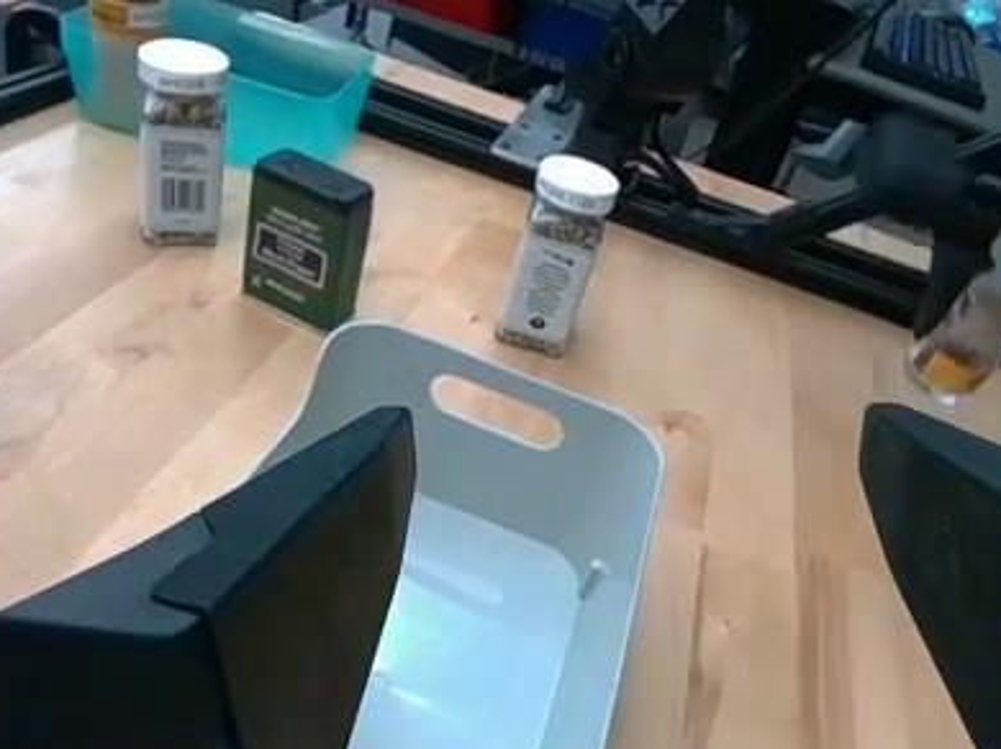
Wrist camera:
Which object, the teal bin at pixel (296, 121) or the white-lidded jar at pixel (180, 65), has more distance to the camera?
The teal bin.
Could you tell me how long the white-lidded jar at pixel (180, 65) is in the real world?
Roughly 111mm.
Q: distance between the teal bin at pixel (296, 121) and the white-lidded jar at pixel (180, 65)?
Roughly 124mm.
